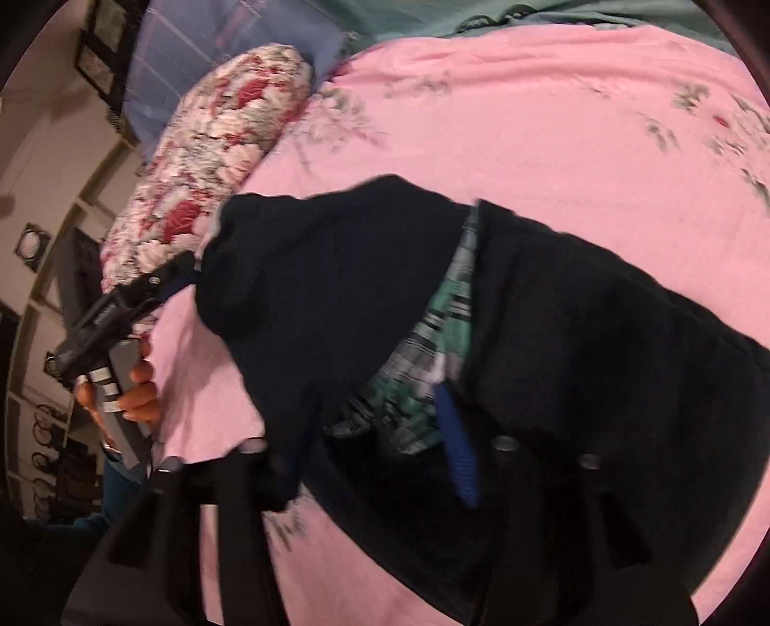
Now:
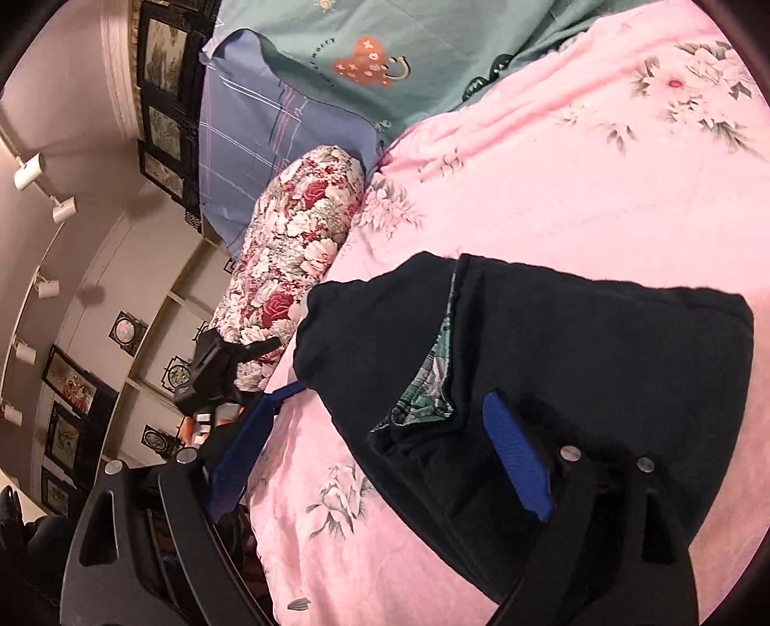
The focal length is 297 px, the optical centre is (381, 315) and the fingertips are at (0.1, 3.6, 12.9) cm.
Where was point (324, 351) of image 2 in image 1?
[235, 283]
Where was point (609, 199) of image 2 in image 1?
[647, 191]
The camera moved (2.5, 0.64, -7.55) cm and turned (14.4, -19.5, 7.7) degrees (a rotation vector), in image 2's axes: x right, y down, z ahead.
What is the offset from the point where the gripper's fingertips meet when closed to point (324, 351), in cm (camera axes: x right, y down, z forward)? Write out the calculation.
Same point in image 1: (235, 283)
Lens distortion: too large to triangulate
Depth ≈ 33.1 cm
Right of the camera ≈ -6.5 cm
Down from the camera ≈ 4.2 cm
From the fingertips = (right, down, depth) - fingertips = (-6.5, 4.2, 33.1) - (0.1, 3.6, 12.9) = (-6.6, 0.6, 20.2) cm
Between the fingers? no
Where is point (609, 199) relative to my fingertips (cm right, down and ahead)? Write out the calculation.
Same point in image 1: (647, 191)
Lens distortion: too large to triangulate
Depth ≈ 14.5 cm
Right of the camera ≈ 15.4 cm
Down from the camera ≈ -7.8 cm
From the fingertips = (right, down, depth) - fingertips = (15.4, -7.8, 14.5) - (0.1, 3.6, 12.9) = (15.3, -11.4, 1.6) cm
Between the fingers? no
